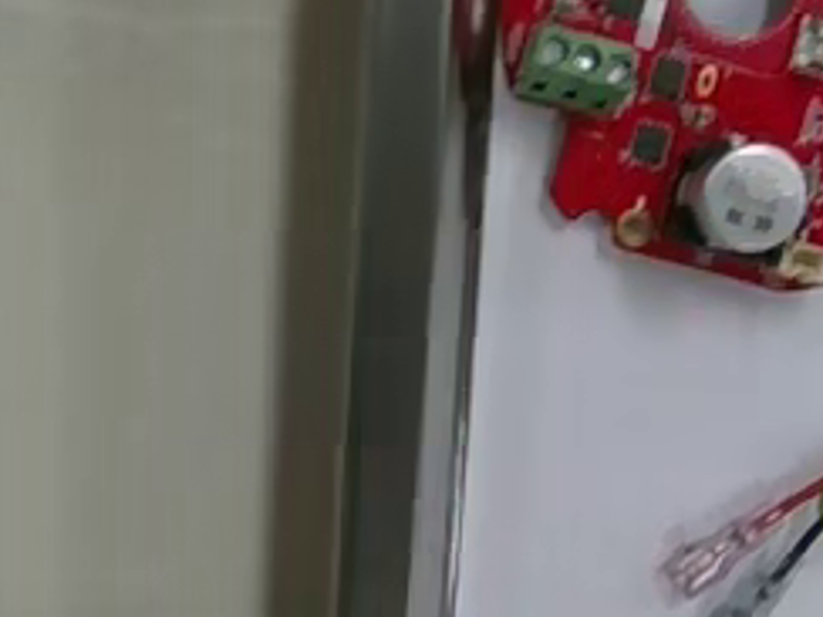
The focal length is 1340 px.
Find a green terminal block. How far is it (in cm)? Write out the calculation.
Position in the image: (558, 65)
Endpoints: (526, 57), (636, 90)
Size in the image = √((636 - 526)² + (90 - 57)²) = 115 px
True size ≈ 1.8 cm
Depth = focal length × true size / size in the image = 1340 × 1.8 / 115 = 21.0 cm
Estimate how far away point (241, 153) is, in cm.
20.5
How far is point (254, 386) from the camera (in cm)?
21.2
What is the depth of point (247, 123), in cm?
20.5
